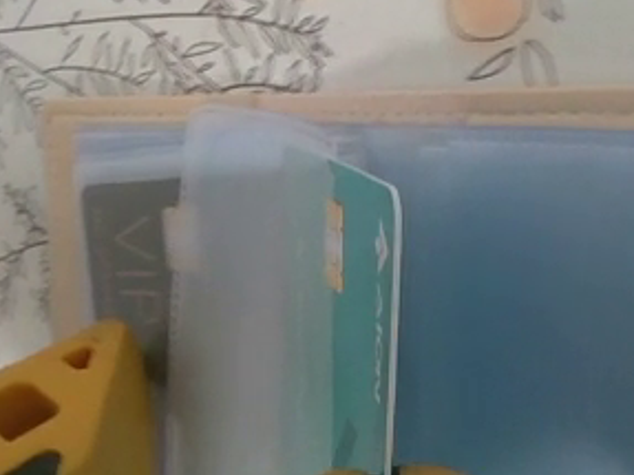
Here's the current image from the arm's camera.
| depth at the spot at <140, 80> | 6.6 inches |
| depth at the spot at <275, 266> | 5.3 inches |
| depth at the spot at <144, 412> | 6.0 inches |
